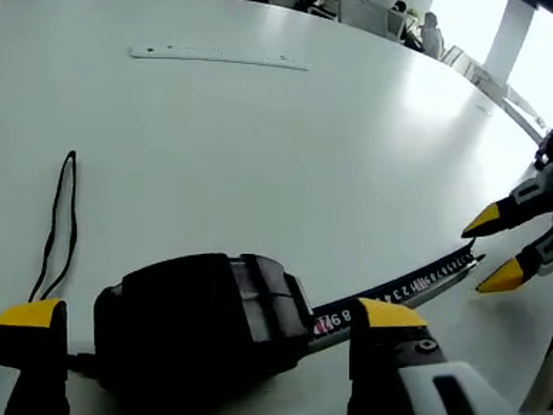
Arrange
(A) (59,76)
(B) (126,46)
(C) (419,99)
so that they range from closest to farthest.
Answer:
(A) (59,76), (B) (126,46), (C) (419,99)

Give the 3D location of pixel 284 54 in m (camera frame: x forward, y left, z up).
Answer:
(0.506, -0.022, 0.279)

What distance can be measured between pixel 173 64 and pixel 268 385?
37.9cm

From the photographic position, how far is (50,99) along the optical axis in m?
0.232

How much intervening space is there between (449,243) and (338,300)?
0.176 meters

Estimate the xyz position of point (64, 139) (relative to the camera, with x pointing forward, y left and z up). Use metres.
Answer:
(0.206, 0.180, 0.055)

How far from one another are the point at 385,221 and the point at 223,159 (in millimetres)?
160

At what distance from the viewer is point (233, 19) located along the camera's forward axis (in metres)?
0.604

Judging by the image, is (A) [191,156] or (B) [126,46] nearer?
(A) [191,156]

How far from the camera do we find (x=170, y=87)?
30.9cm

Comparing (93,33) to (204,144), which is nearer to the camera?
(204,144)

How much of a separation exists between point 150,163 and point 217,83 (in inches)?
6.94

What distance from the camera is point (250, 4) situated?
0.812m

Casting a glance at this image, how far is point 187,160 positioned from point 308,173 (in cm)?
11.2

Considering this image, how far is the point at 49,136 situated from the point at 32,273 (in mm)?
136

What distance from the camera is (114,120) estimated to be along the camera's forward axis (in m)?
0.243

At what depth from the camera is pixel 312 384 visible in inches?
6.04

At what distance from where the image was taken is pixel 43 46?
0.978ft

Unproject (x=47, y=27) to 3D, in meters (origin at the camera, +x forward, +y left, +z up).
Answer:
(0.345, 0.397, 0.314)

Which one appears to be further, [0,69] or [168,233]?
[0,69]

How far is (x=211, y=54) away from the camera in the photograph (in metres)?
0.406

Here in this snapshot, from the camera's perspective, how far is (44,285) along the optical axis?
131mm

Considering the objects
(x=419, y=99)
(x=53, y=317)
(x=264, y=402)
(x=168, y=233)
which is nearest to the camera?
(x=53, y=317)
